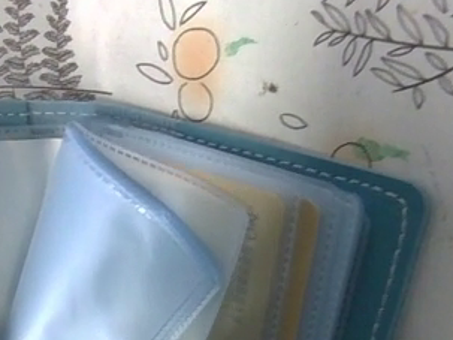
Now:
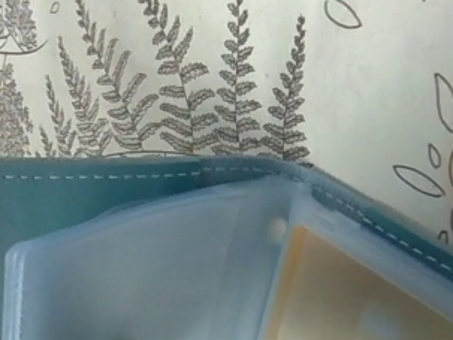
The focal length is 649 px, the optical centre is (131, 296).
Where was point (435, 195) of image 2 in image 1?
[166, 82]
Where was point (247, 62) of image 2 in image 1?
out of view
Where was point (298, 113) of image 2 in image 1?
[66, 34]
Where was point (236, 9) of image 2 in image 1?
out of view
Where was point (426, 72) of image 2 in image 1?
out of view
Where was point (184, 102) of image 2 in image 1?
out of view
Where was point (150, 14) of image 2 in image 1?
out of view
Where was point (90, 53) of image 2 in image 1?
out of view
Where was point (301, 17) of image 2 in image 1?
out of view
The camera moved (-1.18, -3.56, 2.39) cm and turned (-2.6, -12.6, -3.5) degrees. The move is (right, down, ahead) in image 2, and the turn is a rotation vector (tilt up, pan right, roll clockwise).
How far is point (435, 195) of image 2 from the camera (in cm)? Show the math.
Same point in image 1: (166, 82)
Lens distortion: small
With the camera's turn undone = (166, 82) rotated by (2.6, 12.6, 3.5) degrees = (330, 47)
Shift in y = 47 - 195 = -148 px
Pixels from centre = 47 - 296 = -249 px
Depth = (focal length * move down - pixels from centre * move ahead) / shift = (649 * (-3.56) - (-249) * 2.39) / (-148) = (-2310.44 - (-595.11)) / (-148) = -1715.33 / (-148) = 11.6 cm
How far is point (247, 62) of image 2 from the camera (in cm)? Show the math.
Same point in image 1: out of view, so can't triangulate
Estimated depth ≈ 14.8 cm
